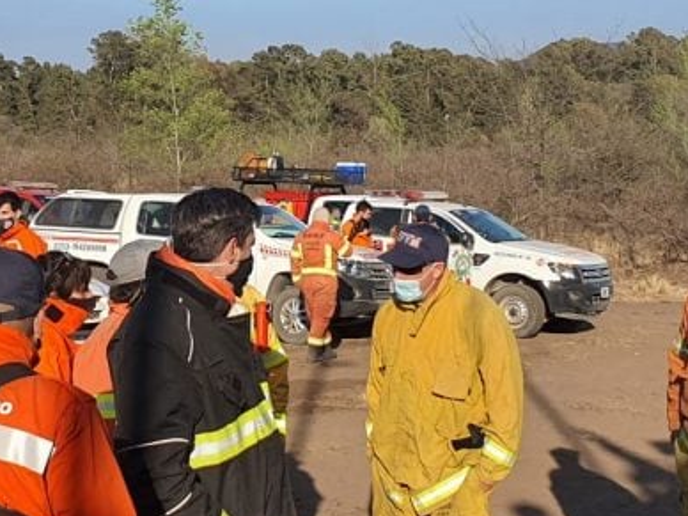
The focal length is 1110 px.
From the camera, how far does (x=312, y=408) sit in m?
11.0

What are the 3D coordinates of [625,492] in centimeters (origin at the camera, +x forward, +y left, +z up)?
(832, -205, -172)

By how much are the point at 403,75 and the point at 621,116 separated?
99.9ft

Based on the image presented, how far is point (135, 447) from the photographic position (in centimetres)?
338

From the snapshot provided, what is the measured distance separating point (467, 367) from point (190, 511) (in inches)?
60.7

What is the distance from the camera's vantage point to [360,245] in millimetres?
15284

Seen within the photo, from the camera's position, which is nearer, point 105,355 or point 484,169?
point 105,355

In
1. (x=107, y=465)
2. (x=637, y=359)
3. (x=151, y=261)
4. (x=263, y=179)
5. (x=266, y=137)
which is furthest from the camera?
(x=266, y=137)

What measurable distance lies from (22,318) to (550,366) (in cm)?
1146

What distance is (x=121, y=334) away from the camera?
3.64 m

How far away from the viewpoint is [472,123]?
48.7 metres

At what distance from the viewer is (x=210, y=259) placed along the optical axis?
3695 millimetres

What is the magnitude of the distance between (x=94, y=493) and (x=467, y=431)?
2.20 meters

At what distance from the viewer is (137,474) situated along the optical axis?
11.2 feet

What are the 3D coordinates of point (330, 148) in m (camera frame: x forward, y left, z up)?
(38.09, 0.48, 3.70)

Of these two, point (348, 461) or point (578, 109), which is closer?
point (348, 461)

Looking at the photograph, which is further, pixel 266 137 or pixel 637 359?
pixel 266 137

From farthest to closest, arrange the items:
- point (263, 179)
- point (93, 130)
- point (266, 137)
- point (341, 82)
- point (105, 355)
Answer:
point (341, 82) > point (93, 130) > point (266, 137) > point (263, 179) > point (105, 355)

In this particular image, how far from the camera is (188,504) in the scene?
11.0ft

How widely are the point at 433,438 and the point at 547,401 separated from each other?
7372 millimetres

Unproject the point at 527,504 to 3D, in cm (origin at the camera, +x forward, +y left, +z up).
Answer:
(793, -129, -174)

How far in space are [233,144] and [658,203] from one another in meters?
13.0

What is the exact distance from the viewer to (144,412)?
3.40m
